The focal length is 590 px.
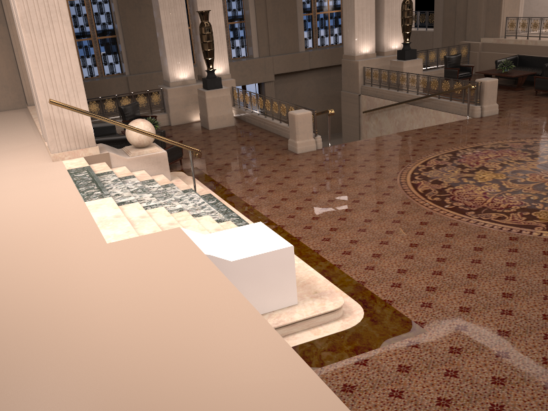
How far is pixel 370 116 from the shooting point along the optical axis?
59.9 feet

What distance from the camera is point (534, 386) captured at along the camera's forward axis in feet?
15.7

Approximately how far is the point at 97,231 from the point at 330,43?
2158 centimetres

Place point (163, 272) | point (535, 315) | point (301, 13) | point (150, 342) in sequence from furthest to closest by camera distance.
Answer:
1. point (301, 13)
2. point (535, 315)
3. point (163, 272)
4. point (150, 342)

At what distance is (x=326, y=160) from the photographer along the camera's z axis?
1183 centimetres

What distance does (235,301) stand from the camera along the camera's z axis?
4559 mm

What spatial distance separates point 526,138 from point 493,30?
9.04 m

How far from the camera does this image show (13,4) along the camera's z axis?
909 cm

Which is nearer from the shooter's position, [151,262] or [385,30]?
[151,262]

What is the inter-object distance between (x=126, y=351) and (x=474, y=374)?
2.97 metres

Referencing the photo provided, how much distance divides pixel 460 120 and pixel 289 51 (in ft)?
39.5

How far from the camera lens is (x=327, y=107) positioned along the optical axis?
26561mm

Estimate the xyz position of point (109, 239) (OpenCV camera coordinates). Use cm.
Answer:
(-168, 35, 603)

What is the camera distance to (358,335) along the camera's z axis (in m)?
5.72

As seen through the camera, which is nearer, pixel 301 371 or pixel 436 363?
pixel 301 371

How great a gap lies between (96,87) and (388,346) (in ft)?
61.4

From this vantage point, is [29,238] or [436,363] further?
[29,238]

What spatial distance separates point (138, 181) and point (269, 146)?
480 centimetres

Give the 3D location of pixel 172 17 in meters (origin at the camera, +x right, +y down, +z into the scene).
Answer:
(-2.63, -4.84, 15.95)

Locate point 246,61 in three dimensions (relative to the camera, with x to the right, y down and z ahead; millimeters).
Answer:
(-1069, -5559, 23789)

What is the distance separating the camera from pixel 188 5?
23.3 meters

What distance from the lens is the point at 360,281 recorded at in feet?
22.4

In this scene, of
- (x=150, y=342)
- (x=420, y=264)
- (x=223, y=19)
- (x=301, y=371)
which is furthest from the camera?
(x=223, y=19)
